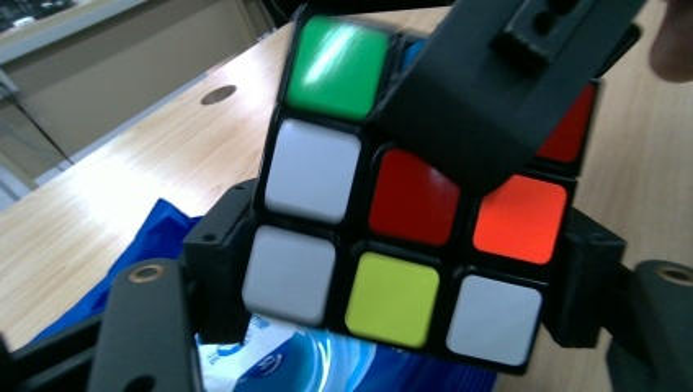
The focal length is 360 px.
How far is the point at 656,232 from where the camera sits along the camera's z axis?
162 millimetres

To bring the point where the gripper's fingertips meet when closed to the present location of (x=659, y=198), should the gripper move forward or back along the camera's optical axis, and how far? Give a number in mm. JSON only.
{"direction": "forward", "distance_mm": 62}

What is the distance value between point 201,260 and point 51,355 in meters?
0.03

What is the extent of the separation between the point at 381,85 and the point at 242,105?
0.36m

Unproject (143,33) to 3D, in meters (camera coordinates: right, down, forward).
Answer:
(-0.789, -0.633, 1.374)

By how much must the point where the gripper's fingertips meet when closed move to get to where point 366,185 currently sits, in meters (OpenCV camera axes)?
(-0.006, -0.009, -0.044)

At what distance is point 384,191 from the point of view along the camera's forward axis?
6.8 cm

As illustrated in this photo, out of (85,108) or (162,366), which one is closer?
(162,366)

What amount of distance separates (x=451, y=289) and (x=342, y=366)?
83 mm

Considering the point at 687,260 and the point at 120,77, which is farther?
the point at 120,77

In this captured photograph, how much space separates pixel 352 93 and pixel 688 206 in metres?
0.19

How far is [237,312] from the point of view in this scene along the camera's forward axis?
7.4cm

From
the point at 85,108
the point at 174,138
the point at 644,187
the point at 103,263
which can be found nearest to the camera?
the point at 644,187

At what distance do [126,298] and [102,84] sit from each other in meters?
1.57

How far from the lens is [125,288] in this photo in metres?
0.06

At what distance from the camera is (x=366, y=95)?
0.07 metres

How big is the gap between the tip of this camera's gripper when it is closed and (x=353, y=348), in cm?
6.1

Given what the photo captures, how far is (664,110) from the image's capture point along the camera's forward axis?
218 mm

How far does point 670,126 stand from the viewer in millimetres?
207

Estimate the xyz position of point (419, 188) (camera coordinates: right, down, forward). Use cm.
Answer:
(1.4, -0.1, 6.7)

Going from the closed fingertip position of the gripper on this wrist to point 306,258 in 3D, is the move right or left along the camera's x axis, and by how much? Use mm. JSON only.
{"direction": "left", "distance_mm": 18}

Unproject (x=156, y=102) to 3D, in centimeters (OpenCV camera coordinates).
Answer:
(-78.6, -38.8, 146.8)

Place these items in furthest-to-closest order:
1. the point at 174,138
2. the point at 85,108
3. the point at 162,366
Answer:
the point at 85,108 > the point at 174,138 > the point at 162,366

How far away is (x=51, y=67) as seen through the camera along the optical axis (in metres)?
1.18

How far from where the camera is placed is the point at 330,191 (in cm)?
6.9

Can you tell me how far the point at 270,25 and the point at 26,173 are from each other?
4.011 ft
